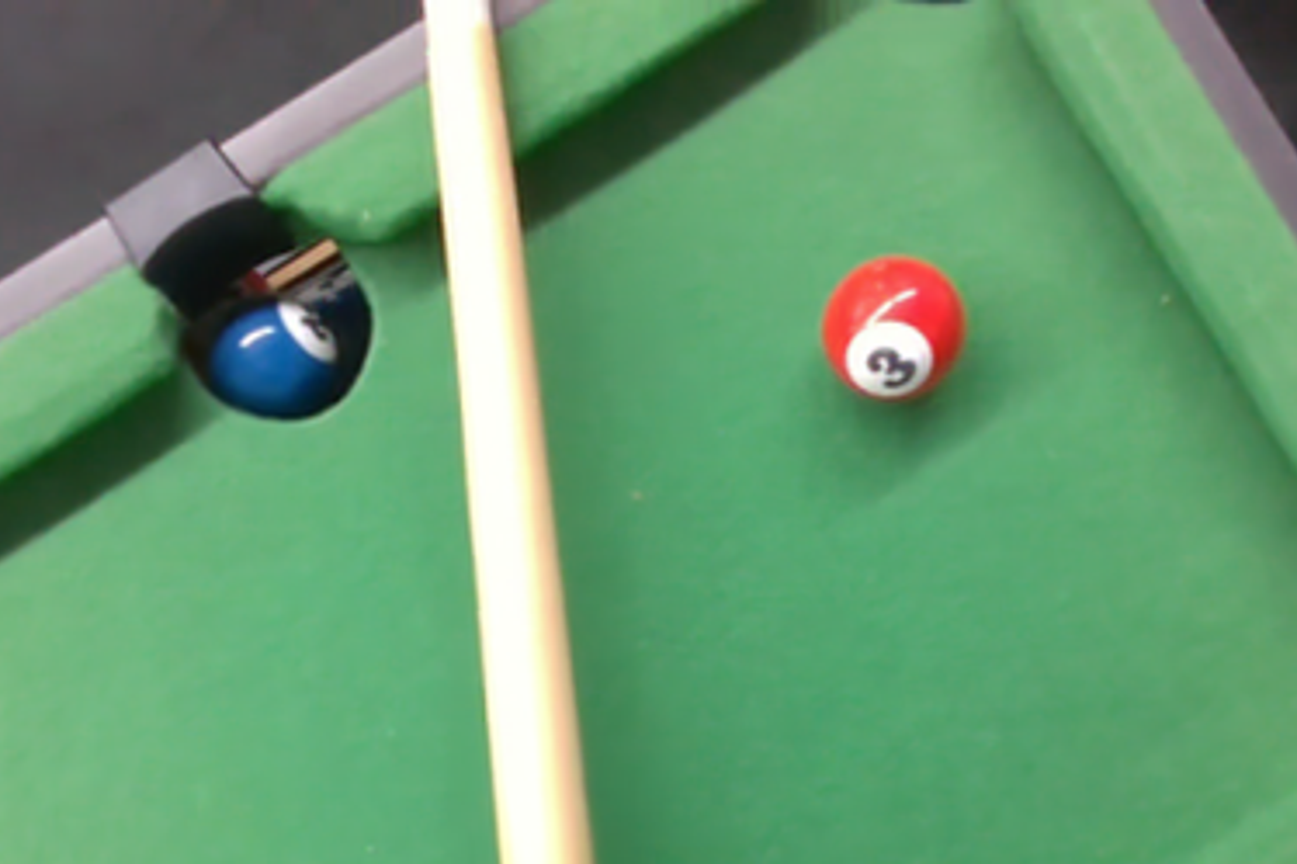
For the pool ball at (892, 327), the stationary target, which direction must the blue ball at (275, 352) be moved horizontally in the image? Answer: Right.
Is the pool ball at (892, 327) small enough across to fit between gripper fingers set to 46 mm? Answer: Yes.
Is the blue ball at (275, 352) too wide for a parallel gripper with a 40 mm stroke? Answer: No.
